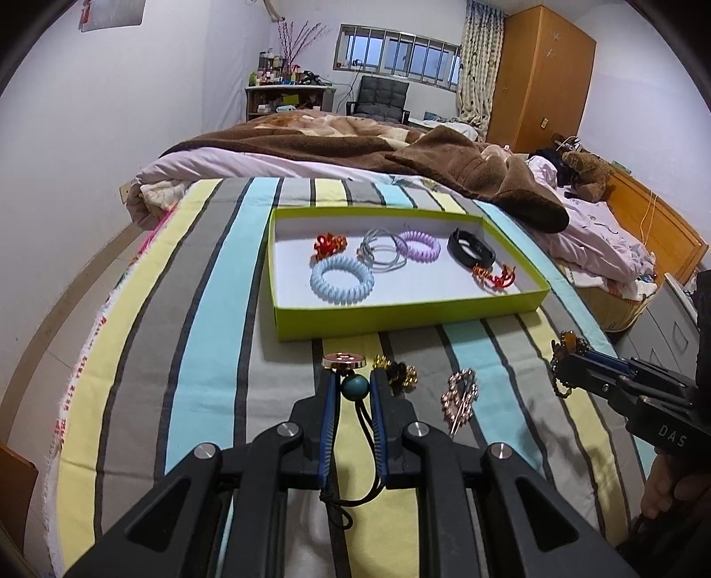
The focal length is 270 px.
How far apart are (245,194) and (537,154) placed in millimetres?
1823

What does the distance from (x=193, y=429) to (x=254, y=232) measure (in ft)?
0.723

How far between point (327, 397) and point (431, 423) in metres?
0.098

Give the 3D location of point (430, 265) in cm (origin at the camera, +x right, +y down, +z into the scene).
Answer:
(8.6, -4.4, 28.4)

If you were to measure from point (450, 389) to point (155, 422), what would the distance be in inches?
7.98

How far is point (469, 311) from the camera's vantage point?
0.724ft

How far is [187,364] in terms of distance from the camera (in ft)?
0.539

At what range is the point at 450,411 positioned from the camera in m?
0.167

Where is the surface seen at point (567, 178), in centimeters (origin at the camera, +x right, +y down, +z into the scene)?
(128.4, -75.7, 110.8)

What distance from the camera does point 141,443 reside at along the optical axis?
11.7cm

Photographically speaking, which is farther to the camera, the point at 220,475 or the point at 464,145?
the point at 464,145

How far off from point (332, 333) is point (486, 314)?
146 millimetres

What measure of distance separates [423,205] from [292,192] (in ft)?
0.665

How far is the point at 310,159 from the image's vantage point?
650 mm

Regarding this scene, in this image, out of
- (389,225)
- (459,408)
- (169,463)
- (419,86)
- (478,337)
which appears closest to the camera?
(169,463)

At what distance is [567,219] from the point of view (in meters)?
0.509

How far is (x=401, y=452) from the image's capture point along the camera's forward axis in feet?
0.237

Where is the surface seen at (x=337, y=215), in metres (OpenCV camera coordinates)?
(-0.014, -0.101, 0.292)

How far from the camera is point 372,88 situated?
190.2 cm

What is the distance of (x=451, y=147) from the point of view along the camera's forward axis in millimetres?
705

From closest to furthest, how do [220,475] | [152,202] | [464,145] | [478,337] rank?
[220,475] < [478,337] < [152,202] < [464,145]

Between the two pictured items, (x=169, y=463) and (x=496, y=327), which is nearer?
(x=169, y=463)

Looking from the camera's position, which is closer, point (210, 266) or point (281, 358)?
point (281, 358)
